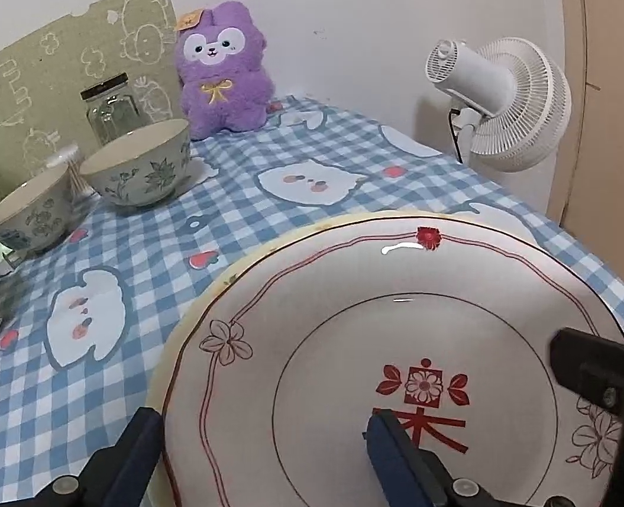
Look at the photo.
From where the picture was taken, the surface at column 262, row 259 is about 163mm away.
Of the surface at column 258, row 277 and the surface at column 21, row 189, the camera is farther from the surface at column 21, row 189.
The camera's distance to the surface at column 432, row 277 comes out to 165mm.
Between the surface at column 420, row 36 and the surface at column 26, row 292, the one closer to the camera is the surface at column 26, row 292.
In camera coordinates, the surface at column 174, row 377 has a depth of 116mm.
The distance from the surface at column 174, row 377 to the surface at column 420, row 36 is 813mm.
